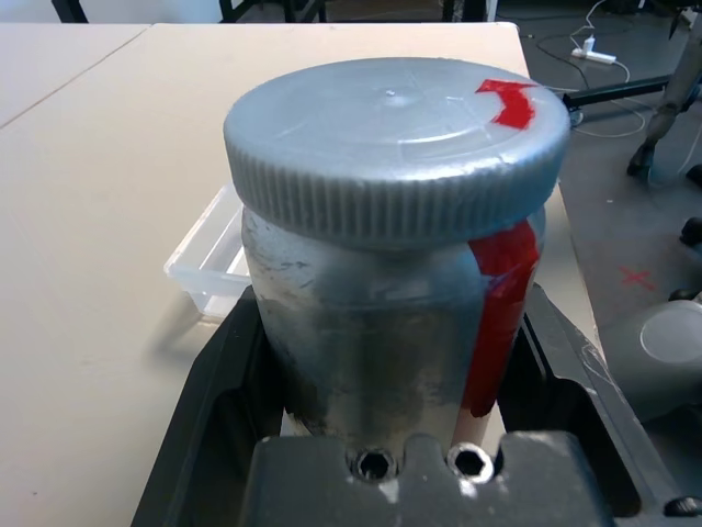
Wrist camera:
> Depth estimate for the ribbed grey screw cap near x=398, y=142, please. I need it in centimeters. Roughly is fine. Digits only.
7
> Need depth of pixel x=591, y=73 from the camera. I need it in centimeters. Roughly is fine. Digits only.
206
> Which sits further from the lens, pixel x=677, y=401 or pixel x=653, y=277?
pixel x=653, y=277
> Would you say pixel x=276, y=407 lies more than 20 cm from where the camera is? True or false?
false
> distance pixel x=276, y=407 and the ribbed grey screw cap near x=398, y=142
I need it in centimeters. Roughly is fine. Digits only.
7
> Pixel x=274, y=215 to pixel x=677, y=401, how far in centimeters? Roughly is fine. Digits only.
45
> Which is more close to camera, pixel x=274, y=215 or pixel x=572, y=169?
pixel x=274, y=215
